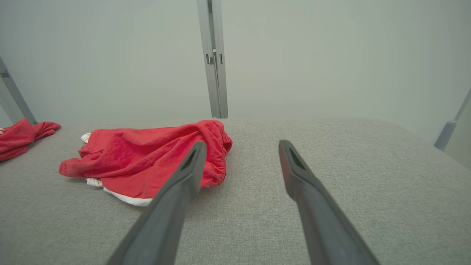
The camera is 20.3 cm above the table.
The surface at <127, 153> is 4.2 cm above the table.
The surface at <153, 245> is 14.7 cm above the table.
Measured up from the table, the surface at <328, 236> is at 14.4 cm.
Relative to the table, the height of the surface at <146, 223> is 14.8 cm.
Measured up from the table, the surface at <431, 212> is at 0.0 cm.
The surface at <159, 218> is 14.7 cm above the table.
